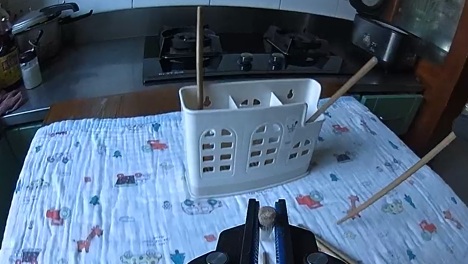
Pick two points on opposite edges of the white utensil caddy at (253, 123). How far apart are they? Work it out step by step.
Physical size ≈ 15.5 cm
Opposite edges: (249, 80), (259, 189)
Size in pixels = √((259 − 249)² + (189 − 80)²) = 109 px
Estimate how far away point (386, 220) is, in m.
0.37
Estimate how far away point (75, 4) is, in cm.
59.3
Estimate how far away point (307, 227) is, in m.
0.34
